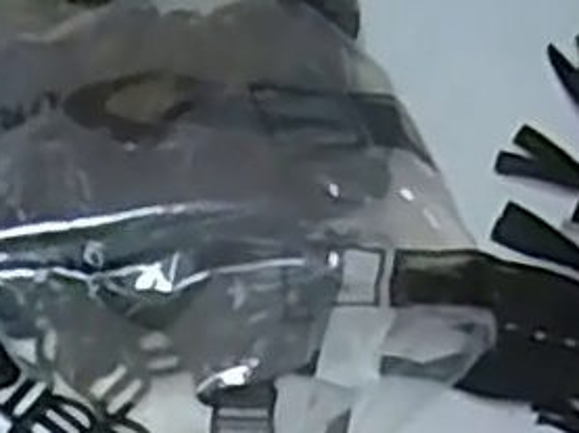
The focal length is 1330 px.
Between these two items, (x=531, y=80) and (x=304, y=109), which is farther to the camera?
(x=531, y=80)

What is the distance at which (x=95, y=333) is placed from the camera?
0.552m

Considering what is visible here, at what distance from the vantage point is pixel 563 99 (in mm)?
665

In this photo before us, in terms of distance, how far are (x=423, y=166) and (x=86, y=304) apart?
6.17 inches

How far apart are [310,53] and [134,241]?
14.6cm

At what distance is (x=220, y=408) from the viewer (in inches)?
21.20

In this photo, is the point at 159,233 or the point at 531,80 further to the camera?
the point at 531,80

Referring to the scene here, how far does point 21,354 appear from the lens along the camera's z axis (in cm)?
54.6

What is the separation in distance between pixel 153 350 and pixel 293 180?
93mm

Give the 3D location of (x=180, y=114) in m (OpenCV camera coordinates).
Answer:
(-0.047, -0.044, 0.570)

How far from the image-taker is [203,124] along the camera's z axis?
1.874 ft

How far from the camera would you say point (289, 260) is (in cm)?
55.1

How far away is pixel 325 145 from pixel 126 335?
0.377ft

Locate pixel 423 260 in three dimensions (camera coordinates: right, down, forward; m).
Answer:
(0.054, 0.018, 0.551)

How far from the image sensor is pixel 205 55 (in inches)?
24.40

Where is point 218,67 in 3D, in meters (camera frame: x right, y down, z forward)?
(-0.033, -0.069, 0.618)

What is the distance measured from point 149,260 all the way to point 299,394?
8.2cm

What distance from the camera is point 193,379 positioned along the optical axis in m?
0.551

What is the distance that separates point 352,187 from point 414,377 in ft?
0.271

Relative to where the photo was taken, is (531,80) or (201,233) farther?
(531,80)

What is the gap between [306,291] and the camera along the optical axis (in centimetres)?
54.4
